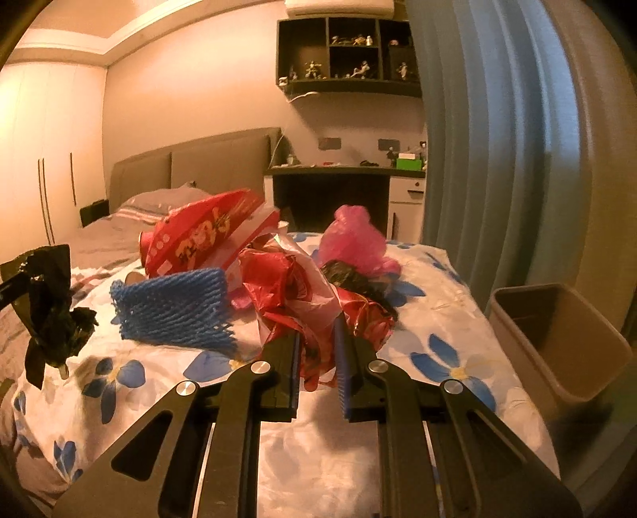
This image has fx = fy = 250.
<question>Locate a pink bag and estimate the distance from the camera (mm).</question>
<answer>(x=354, y=238), 269 mm</answer>
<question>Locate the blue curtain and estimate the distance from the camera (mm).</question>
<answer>(x=489, y=159), 613 mm</answer>
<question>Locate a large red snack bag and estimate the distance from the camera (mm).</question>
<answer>(x=198, y=235), 240 mm</answer>
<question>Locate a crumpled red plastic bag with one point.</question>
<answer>(x=294, y=295)</answer>
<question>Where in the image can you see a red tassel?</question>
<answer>not in the image</answer>
